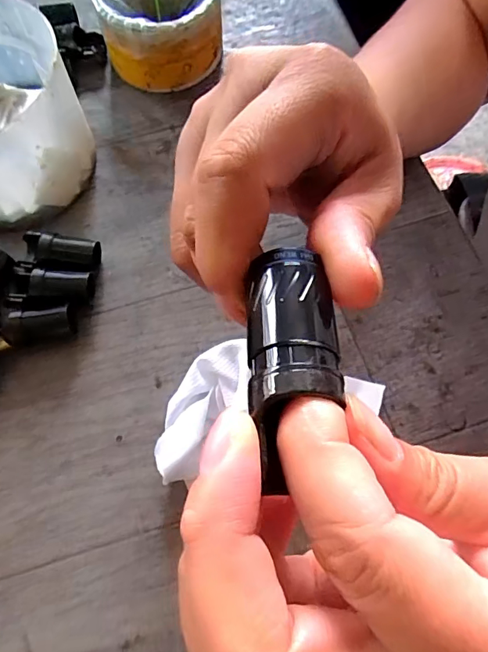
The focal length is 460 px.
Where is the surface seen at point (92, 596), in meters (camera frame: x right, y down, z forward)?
(-0.076, 0.134, 0.226)

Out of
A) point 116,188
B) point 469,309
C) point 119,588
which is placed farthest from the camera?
point 116,188

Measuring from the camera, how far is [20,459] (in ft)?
0.815

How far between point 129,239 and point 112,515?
0.165 meters

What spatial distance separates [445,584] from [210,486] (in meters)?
0.045

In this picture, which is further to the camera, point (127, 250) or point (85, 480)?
point (127, 250)

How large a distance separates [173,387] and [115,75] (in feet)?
0.817

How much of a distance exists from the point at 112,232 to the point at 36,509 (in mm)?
170

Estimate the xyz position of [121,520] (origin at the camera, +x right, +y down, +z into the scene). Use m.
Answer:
(-0.065, 0.101, 0.238)

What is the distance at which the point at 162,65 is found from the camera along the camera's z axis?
314 millimetres

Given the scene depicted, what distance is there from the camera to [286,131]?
0.381 ft

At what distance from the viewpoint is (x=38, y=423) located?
0.255 metres

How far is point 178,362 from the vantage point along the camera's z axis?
26.7 centimetres

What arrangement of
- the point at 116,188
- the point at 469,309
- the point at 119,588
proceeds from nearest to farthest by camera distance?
the point at 119,588, the point at 469,309, the point at 116,188

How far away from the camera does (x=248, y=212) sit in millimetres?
117

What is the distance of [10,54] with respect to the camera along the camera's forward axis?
11.63 inches

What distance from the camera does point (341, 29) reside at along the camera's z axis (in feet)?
1.174

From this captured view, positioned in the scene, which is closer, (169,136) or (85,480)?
(85,480)

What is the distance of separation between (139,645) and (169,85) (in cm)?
34.8

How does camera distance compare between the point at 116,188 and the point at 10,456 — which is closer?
the point at 10,456

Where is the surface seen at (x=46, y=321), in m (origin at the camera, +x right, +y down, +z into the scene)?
(-0.114, -0.003, 0.258)

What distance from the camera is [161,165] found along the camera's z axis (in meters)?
0.315

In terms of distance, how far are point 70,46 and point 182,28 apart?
0.317 ft
